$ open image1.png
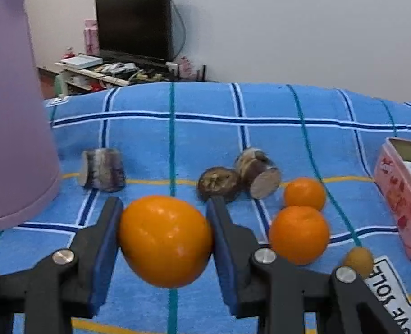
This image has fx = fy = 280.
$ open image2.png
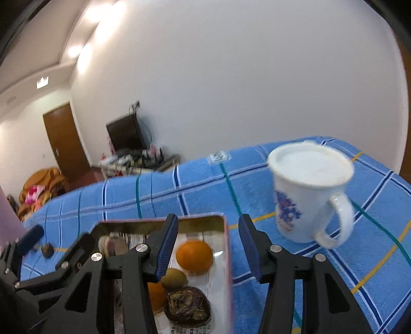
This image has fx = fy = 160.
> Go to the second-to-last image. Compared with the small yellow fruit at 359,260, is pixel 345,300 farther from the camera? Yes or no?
no
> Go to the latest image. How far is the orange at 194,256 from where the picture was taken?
Looks like 14.7 centimeters.
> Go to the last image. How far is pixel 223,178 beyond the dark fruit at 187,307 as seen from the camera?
Something like 14.8 centimeters.
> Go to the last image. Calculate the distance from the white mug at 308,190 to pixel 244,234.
7.1 centimeters or so.
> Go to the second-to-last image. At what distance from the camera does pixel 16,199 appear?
19.4 centimeters from the camera.
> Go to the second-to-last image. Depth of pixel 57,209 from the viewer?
It's 22.3 centimeters away.
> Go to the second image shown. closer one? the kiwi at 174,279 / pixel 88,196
The closer one is the kiwi at 174,279.
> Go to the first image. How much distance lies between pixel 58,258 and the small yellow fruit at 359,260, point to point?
The distance is about 19.2 centimeters.
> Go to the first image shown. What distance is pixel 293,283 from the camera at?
Roughly 7.0 centimeters from the viewpoint.
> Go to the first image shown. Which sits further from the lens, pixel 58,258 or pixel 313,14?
I'd go with pixel 313,14.
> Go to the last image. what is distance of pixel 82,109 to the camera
Pixel 82,109 sits about 246.4 centimeters away.
